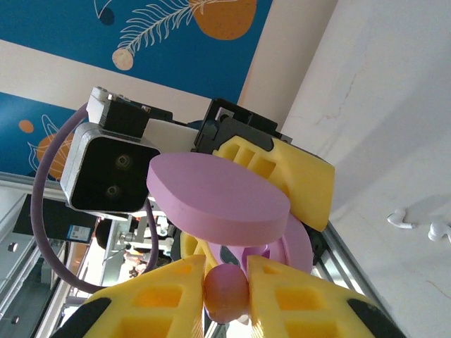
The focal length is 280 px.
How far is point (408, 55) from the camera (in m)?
0.396
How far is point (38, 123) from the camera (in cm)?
71.6
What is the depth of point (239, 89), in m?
0.734
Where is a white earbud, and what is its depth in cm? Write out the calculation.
Pixel: (395, 218)
Opposite edges: (394, 212), (404, 228)
Apparent size = sqrt((404 - 394)^2 + (228 - 212)^2) = 19 px
Actual size ≈ 2.3 cm
Distance = focal length * actual size / apparent size = 280 * 2.3 / 19 = 33.9 cm
